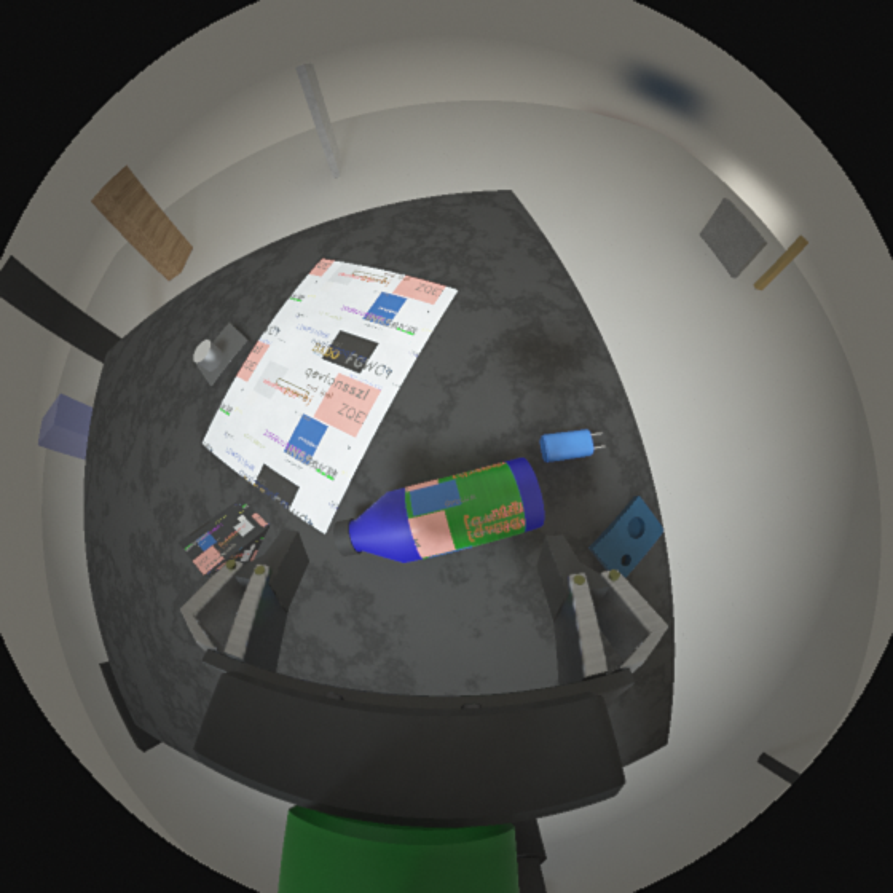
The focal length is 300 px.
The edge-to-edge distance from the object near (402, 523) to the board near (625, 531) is 6.2 centimeters.
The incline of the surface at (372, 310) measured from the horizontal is 0°.
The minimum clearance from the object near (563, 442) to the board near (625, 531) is 5.9 centimeters.
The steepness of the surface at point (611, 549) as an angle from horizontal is 0°.
